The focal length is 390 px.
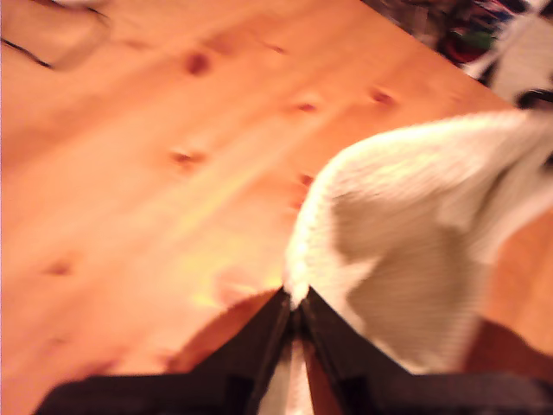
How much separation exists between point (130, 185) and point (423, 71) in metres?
0.432

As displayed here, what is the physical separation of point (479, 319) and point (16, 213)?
0.426 metres

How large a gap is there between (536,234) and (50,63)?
56.8cm

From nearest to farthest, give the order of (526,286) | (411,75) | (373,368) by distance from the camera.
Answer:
(373,368) → (526,286) → (411,75)

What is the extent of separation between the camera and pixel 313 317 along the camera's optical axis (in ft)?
0.347

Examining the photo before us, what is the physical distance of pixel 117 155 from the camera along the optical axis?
0.380 metres

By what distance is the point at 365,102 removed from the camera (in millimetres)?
498

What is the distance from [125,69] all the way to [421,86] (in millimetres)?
379

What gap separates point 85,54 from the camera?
0.437m

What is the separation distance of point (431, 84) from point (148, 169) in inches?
15.84

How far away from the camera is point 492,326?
0.375 m

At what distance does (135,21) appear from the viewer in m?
0.480

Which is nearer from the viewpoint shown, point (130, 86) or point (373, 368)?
point (373, 368)

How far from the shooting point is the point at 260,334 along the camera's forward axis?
97 mm

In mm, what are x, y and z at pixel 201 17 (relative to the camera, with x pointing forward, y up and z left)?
(511, 258, 110)

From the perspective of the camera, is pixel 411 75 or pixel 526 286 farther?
pixel 411 75

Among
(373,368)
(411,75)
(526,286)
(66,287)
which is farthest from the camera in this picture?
(411,75)

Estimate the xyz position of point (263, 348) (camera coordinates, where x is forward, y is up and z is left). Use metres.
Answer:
(0.089, -0.030, 0.005)

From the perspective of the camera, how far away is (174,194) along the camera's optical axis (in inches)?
14.64

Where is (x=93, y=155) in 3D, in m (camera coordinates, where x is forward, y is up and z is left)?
(0.375, 0.058, 0.183)

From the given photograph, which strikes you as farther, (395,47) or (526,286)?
(395,47)

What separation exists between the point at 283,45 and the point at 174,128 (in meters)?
0.207

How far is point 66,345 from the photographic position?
11.45 inches
